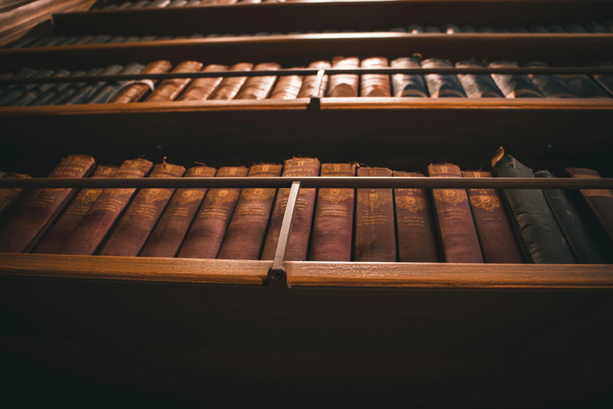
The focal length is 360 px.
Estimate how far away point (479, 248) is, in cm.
61.1
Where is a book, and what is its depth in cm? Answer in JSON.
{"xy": [531, 216], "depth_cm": 62.8}
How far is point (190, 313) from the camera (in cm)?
62.0
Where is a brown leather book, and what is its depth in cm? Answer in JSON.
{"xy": [298, 213], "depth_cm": 66.8}
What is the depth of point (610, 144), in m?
0.814
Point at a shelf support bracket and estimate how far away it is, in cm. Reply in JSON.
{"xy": [284, 240], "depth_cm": 49.6}
